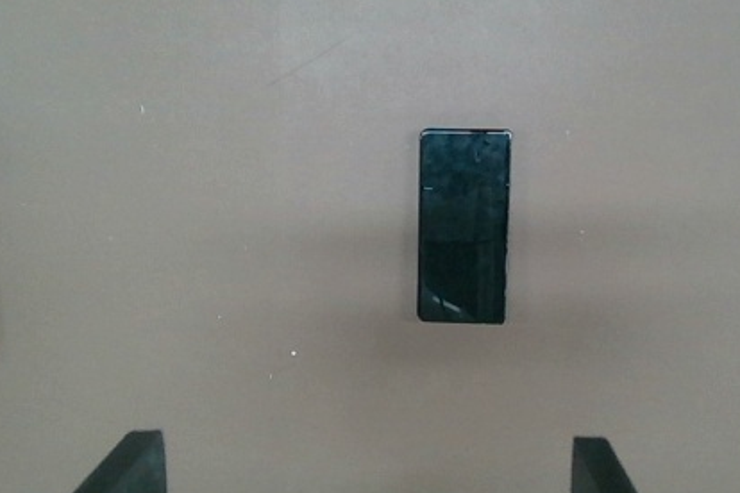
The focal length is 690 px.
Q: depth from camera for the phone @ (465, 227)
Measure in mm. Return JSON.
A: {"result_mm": 557}
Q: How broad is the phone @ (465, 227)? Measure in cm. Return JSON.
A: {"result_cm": 7.2}
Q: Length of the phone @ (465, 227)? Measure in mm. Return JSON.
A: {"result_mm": 157}
